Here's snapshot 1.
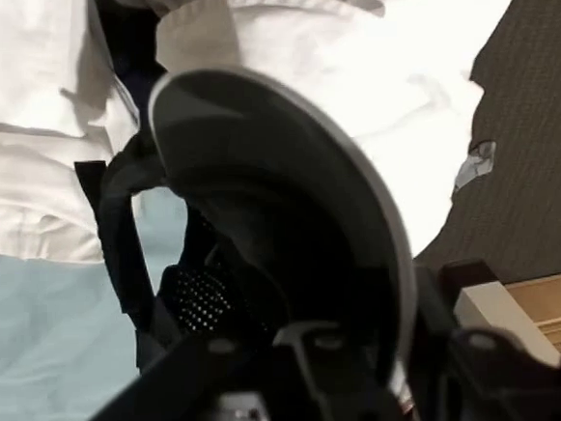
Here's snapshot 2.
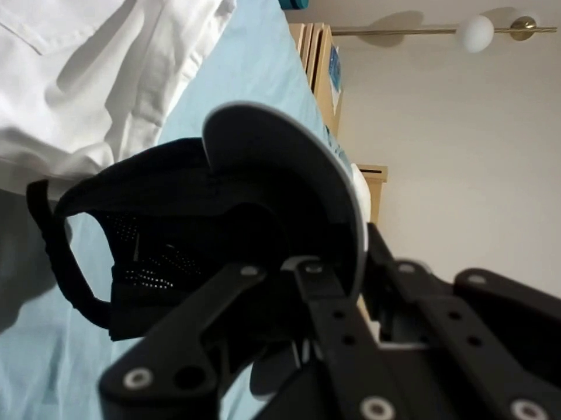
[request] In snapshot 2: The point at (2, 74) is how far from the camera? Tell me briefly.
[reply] Depth: 28.1 centimeters.
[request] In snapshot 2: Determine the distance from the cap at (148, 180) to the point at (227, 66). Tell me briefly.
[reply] About 52.6 centimeters, straight-line.
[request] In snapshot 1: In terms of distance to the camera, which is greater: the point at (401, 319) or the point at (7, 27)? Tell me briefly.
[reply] The point at (7, 27) is farther.
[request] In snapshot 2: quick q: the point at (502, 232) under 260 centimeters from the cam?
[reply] yes
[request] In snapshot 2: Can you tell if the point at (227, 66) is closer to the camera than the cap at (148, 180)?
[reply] no
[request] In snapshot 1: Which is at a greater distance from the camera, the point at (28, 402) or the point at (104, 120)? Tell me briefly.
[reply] The point at (28, 402) is deeper.
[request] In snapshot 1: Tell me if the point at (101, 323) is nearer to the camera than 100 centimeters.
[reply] yes
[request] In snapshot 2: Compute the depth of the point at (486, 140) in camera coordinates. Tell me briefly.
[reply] I'd estimate 193.2 centimeters.
